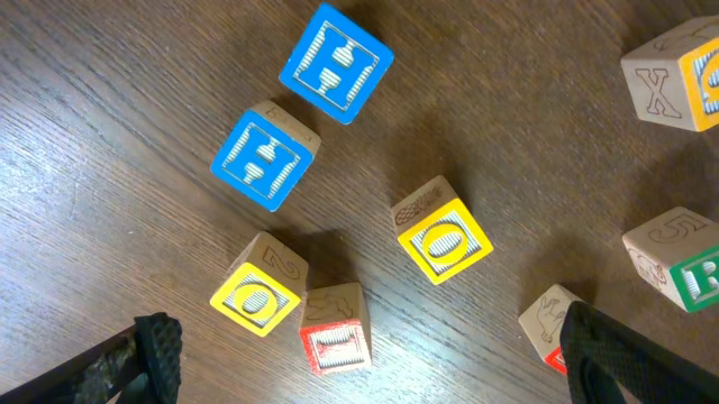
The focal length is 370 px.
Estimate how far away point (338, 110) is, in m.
0.13
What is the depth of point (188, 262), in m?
0.19
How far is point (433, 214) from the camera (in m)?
0.15
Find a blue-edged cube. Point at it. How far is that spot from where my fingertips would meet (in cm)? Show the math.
Where the fingertips would meet: pixel (356, 331), depth ≈ 9.5 cm
Blue-edged cube: pixel (265, 156), depth ≈ 13.7 cm
Ahead = object depth − fingertip depth = 13.7 − 9.5 = 4.2 cm
Right of the fingertips ≈ -3.5 cm
Down from the fingertips ≈ -5.1 cm
Straight-line distance = √(ahead² + right² + down²) = √(4.2² + (-3.5)² + (-5.1)²) = 7.5 cm
